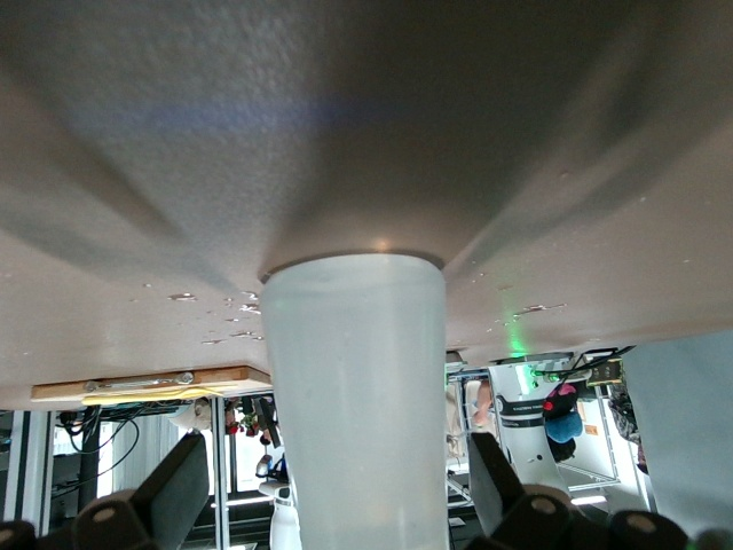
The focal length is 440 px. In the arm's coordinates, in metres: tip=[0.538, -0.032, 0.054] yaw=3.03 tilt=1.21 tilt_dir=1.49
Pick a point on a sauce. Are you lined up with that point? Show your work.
Sauce: pixel (356, 401)
Spot straight below the gripper: (328, 280)
Gap right in the image: about 0.008 m
Gap up in the image: about 0.028 m, after correcting for the viewing angle (in raw pixels, the point is below the landing spot)
Image right, in the arm's axes = (cos(yaw), sin(yaw)) = (cos(3.03), sin(3.03)) = (-0.994, 0.111)
Image up, in the arm's axes = (-sin(yaw), cos(yaw)) = (-0.111, -0.994)
Move = gap right * image right + gap up * image up = 0.008 * (-0.994, 0.111) + 0.028 * (-0.111, -0.994) = (-0.011, -0.027) m
Target = tip + move = (0.538, -0.032) + (-0.011, -0.027) = (0.527, -0.059) m
Distance to move = sqrt((-0.011)^2 + (-0.027)^2) = 0.029 m
Lined up (within 0.02 m)? 0.029 >= 0.02, so no
